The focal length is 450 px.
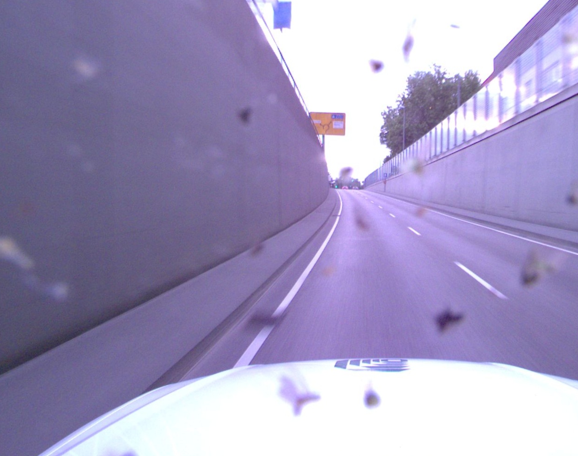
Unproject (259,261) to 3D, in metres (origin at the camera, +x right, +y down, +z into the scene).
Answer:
(-0.46, 0.61, 9.06)

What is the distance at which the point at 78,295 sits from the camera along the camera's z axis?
4.65 meters

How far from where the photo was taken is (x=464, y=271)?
8.28 m

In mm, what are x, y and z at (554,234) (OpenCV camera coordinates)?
(8532, 252, 13089)

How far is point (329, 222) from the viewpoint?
21556mm

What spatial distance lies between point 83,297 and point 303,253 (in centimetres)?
712

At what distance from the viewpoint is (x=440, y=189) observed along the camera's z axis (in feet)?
113

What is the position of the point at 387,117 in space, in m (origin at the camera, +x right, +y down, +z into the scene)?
(17.56, -19.01, 74.46)

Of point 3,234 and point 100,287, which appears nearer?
point 3,234

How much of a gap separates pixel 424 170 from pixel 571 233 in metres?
29.6

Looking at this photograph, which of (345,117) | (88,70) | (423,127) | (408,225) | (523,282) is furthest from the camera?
(423,127)

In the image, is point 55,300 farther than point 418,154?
No

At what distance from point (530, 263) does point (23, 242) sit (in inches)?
370

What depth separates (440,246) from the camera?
12.2m

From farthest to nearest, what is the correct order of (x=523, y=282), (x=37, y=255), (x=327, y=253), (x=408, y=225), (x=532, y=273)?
(x=408, y=225) > (x=327, y=253) > (x=532, y=273) > (x=523, y=282) > (x=37, y=255)

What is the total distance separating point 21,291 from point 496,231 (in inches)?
626

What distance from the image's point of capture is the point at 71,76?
444 centimetres

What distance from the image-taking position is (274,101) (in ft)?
44.8

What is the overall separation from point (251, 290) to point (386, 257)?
4721 millimetres

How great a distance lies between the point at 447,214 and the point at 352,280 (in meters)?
20.2

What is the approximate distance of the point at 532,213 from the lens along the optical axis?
645 inches

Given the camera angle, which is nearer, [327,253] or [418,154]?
[327,253]

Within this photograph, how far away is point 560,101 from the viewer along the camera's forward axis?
1425 cm
